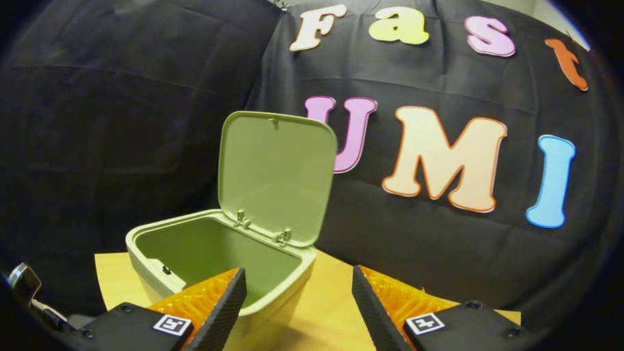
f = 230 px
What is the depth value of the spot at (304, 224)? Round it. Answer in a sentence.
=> From where the picture was taken, the spot at (304, 224) is about 13 in away.
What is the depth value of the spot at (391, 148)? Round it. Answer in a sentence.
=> The spot at (391, 148) has a depth from the camera of 27 in.
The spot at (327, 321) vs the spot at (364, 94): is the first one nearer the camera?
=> yes
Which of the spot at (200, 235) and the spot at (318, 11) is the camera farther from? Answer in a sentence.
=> Ranking the spot at (200, 235) and the spot at (318, 11) by depth, the farther comes out as the spot at (318, 11).
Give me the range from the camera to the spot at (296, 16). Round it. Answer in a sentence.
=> The range from the camera to the spot at (296, 16) is 39 in.
